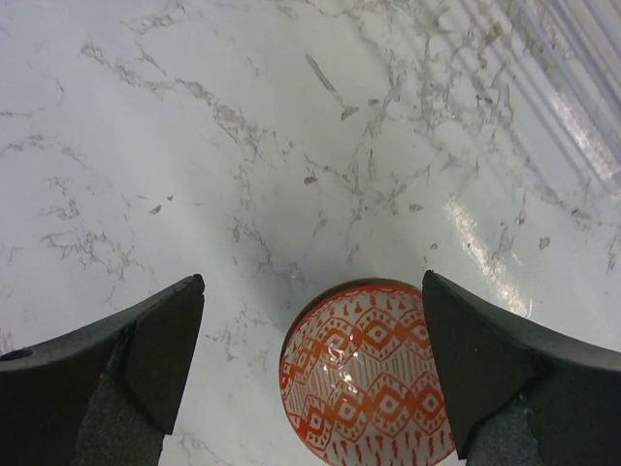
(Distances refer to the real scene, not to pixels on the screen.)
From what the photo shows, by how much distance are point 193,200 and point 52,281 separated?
0.442 feet

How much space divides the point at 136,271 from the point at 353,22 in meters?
0.27

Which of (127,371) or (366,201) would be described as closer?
(127,371)

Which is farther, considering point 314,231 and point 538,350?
point 314,231

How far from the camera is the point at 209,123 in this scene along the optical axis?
0.31 meters

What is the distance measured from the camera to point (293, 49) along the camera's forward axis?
1.000ft

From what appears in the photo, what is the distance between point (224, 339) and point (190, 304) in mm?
183

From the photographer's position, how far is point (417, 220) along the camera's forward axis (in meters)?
0.30

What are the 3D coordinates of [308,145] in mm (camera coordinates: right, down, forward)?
(-6, -71, 303)

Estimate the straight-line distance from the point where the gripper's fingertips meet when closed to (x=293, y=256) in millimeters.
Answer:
154

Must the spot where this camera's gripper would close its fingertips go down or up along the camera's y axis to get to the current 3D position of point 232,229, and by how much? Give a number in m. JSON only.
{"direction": "up", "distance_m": 0.022}

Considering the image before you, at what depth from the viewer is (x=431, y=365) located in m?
0.26

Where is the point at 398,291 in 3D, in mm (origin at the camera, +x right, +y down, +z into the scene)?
(47, 33, 217)

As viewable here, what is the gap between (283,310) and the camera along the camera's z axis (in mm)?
302

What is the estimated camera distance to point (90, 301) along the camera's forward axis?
0.31m

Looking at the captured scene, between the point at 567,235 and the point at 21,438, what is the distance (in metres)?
0.34

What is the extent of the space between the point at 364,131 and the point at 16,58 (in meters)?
0.29

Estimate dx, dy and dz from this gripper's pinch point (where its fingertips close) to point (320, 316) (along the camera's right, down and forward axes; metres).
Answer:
(0.005, 0.033, 0.091)

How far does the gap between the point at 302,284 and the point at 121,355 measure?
218 millimetres

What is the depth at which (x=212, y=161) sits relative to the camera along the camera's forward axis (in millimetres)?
306

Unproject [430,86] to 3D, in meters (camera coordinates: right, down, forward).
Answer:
(0.091, -0.117, 0.300)

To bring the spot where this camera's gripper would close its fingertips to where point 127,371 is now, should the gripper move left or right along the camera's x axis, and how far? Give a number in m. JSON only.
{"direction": "left", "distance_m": 0.043}

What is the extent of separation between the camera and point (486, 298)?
0.974ft

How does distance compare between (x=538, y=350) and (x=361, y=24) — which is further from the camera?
(x=361, y=24)

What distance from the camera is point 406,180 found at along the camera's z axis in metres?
0.30
